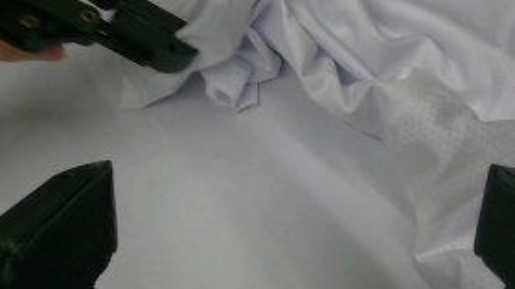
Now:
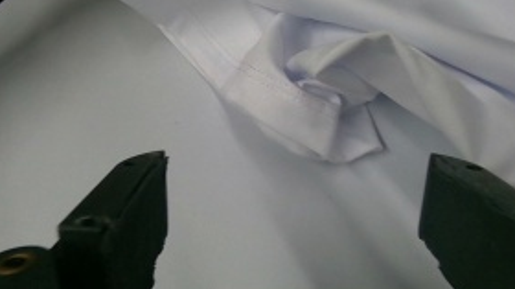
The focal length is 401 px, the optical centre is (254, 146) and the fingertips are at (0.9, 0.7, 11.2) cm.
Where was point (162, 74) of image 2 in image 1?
[94, 102]
